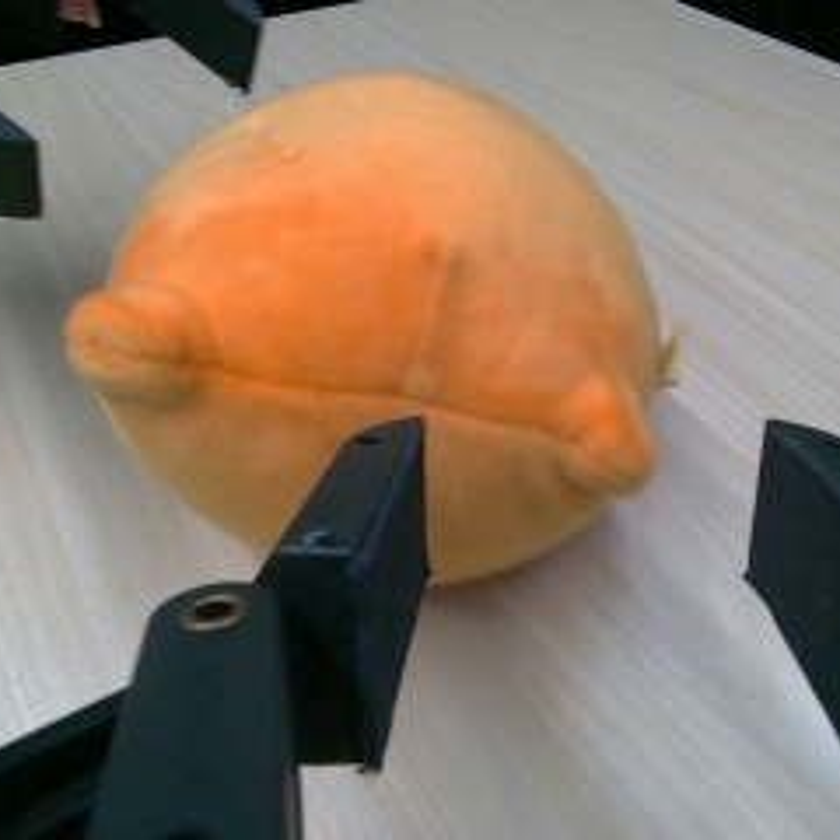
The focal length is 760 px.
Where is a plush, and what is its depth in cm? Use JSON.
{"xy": [376, 271], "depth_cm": 13.2}
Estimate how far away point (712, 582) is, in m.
0.206
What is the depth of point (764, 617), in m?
0.199
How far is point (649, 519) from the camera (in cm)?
22.1
